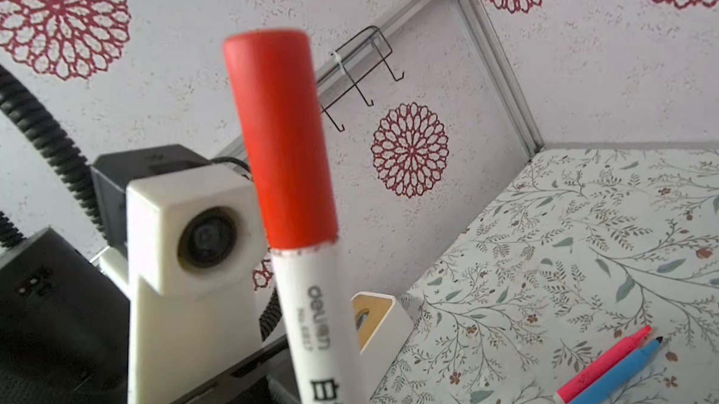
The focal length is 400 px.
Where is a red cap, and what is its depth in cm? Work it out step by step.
Position in the image: (266, 58)
Opposite edges: (245, 145), (323, 132)
Span in the image = √((323 − 245)² + (145 − 132)²) = 79 px
Actual span ≈ 1.5 cm
Distance from the camera = focal length × actual span / span in the image = 400 × 1.5 / 79 = 7.6 cm
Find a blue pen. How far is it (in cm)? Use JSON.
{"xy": [637, 360], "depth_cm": 40.1}
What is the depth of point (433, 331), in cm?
62.9
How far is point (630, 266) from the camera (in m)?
0.498
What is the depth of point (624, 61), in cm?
61.8
